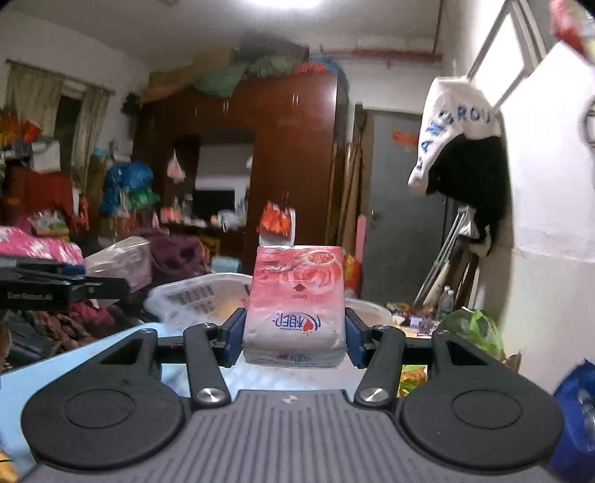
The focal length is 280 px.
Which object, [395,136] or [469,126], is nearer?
[469,126]

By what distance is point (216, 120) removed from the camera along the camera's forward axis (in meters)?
2.67

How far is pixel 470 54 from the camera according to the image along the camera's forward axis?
1283 mm

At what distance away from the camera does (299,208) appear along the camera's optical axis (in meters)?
2.47

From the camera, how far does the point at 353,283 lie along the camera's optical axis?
8.414 feet

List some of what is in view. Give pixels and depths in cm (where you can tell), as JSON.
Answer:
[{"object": "blue bag", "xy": [580, 409]}, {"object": "pink rose-print tissue pack", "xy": [298, 297], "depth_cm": 12.6}, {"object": "white plastic basket", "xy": [201, 294], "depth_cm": 40.8}, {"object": "brown wardrobe", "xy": [290, 149], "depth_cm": 245.0}, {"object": "green plastic bag", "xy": [472, 331], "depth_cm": 58.2}]

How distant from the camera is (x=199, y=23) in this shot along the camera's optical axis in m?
2.36

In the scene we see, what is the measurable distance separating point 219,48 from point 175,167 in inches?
62.66

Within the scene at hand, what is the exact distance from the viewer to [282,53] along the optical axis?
246.3 centimetres

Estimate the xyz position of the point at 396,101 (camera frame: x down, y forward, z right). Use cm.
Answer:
(-160.6, 257.1, 110.8)

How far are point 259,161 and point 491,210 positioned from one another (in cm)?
210.1

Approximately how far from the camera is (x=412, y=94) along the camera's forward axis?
250.1 cm

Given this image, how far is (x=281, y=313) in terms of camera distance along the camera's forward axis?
0.12 metres

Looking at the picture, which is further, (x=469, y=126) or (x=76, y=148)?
(x=76, y=148)

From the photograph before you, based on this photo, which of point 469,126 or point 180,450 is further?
point 469,126

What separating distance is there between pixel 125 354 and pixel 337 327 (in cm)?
8.5

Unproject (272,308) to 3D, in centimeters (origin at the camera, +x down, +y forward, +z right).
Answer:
(2.7, 12.3, -1.0)

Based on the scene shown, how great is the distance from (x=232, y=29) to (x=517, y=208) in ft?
11.26
